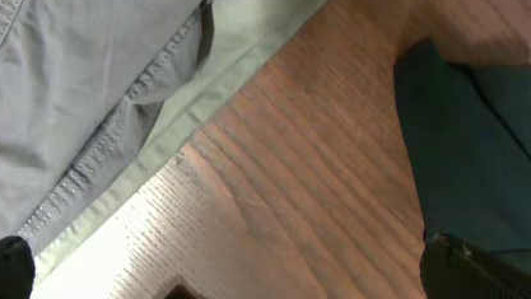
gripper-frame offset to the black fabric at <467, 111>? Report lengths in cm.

Right 14.3 centimeters, down 3.6 centimeters and forward 15.0 centimeters

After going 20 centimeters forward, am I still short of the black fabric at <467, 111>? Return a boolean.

False

